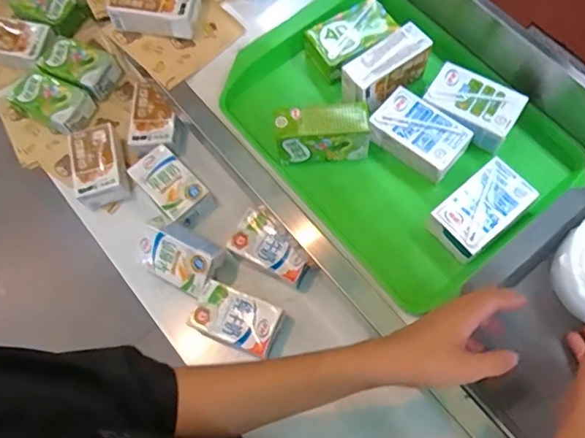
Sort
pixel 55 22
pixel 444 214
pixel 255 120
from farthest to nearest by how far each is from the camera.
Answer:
pixel 55 22, pixel 255 120, pixel 444 214

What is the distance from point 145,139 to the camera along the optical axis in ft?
2.510

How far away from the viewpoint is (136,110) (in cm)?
78.5

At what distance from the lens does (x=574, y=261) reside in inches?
20.59

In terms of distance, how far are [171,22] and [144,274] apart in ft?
1.096

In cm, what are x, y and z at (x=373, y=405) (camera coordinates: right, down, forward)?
(9.7, 22.3, 62.6)

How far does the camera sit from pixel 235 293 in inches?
26.48

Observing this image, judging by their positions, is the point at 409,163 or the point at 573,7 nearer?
the point at 409,163

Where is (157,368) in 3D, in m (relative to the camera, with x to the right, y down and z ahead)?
(-0.118, 0.131, 0.467)

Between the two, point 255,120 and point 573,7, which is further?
point 573,7

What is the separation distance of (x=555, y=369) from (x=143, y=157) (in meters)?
0.583

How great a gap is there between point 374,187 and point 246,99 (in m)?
0.206

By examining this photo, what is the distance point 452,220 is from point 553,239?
11.1 cm

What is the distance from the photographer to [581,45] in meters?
1.697

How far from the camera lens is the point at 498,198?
0.567 metres

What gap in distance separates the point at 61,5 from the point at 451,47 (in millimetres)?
613

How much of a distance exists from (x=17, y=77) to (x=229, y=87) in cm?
39.5

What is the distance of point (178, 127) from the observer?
767 millimetres

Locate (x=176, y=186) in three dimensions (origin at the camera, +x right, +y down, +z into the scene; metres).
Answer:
(-0.160, -0.045, 0.736)

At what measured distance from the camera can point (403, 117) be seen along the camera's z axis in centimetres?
61.4

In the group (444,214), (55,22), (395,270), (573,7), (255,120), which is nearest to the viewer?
(444,214)

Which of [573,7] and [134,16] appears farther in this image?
[573,7]

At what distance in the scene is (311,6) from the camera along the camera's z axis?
2.282 feet
